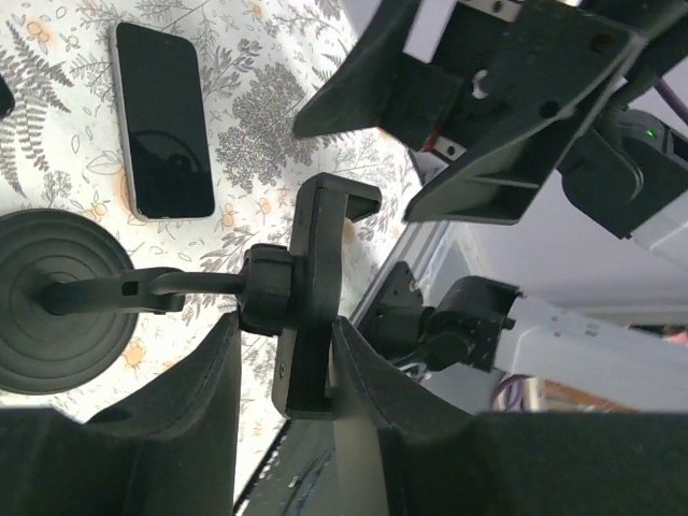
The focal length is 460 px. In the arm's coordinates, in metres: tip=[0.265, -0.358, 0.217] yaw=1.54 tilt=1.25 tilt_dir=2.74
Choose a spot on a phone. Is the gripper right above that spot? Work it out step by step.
Phone: at (155, 58)
Where the gripper would land: (59, 339)
Error right in the image ≈ 0.044 m
Error up in the image ≈ 0.212 m
Image right, in the arm's axes = (cos(yaw), sin(yaw)) = (cos(1.54), sin(1.54)) = (0.031, 1.000)
Image up, in the arm's axes = (-sin(yaw), cos(yaw)) = (-1.000, 0.031)
Move = error right · image right + error up · image up = 0.044 · (0.031, 1.000) + 0.212 · (-1.000, 0.031) = (-0.211, 0.051) m
Goal = tip + move = (0.265, -0.358) + (-0.211, 0.051) = (0.054, -0.307) m
Length of the move = √((-0.211)² + 0.051²) = 0.217 m
Lined up (within 0.02 m)? 0.217 ≥ 0.02, so no
